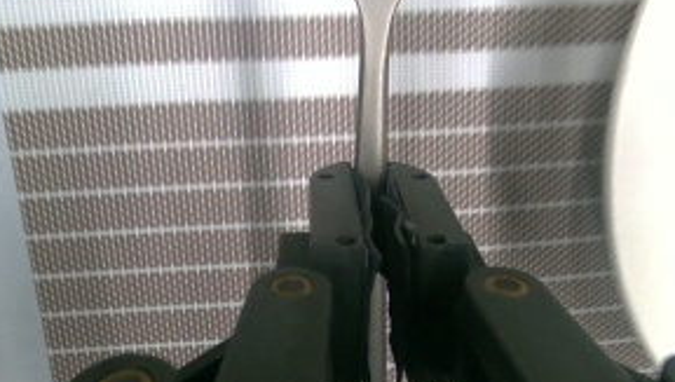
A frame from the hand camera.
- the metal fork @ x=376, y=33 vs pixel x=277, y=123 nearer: the metal fork @ x=376, y=33
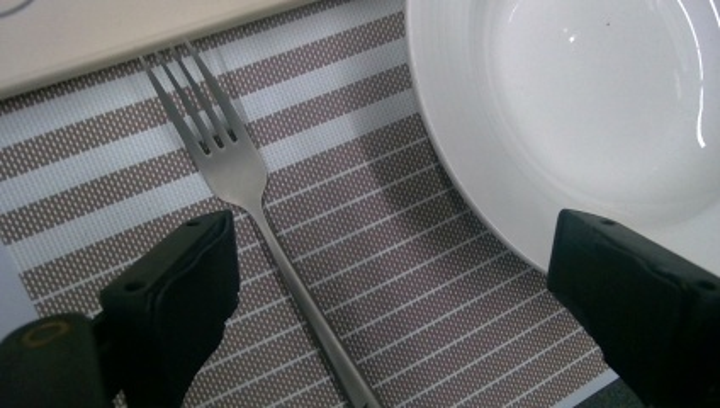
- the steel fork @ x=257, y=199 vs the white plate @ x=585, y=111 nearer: the steel fork
